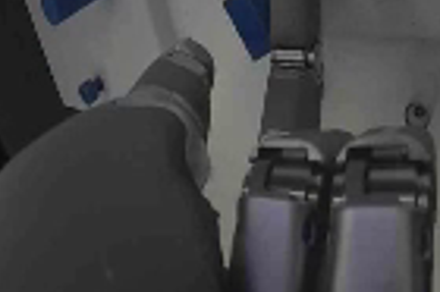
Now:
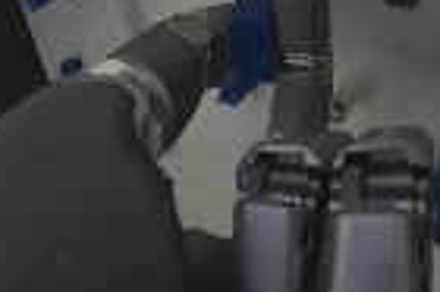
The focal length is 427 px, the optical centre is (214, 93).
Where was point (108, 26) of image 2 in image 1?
[137, 41]
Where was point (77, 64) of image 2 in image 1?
[98, 86]
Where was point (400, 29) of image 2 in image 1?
out of view
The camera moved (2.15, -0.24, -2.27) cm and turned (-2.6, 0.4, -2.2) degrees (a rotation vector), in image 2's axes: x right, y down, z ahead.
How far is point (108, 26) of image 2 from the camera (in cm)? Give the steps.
In image 1: (137, 41)
Lens distortion: too large to triangulate
Depth ≈ 24.6 cm
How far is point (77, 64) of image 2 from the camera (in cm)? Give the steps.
In image 1: (98, 86)
Lens distortion: too large to triangulate
Depth ≈ 28.8 cm
